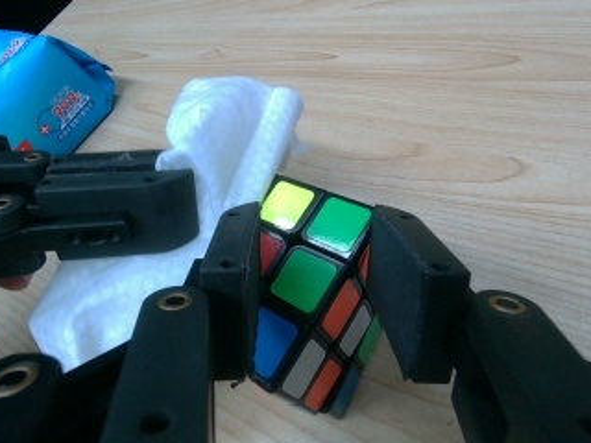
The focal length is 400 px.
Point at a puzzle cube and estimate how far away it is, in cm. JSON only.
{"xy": [313, 294], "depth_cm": 9.4}
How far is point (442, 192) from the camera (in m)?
0.17
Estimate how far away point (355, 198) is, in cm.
18.3
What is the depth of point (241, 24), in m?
0.31
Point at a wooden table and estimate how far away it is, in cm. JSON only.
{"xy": [486, 111], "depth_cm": 18.1}
